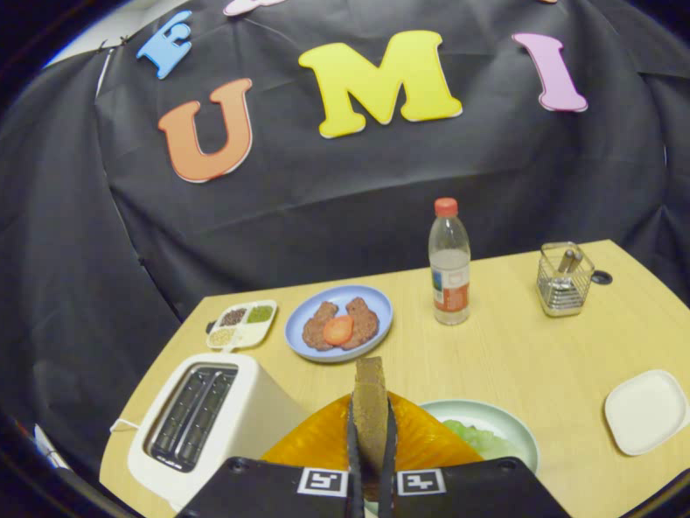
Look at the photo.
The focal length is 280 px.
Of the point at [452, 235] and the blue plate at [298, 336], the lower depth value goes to the point at [452, 235].
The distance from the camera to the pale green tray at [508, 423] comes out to 0.222 m.
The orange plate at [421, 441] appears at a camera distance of 0.082 m.
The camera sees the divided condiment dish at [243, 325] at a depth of 0.582 m.
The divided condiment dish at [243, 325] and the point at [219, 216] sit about 0.384 m from each other.
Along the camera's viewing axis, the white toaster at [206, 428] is 0.180 m out.
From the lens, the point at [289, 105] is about 0.620 m away.
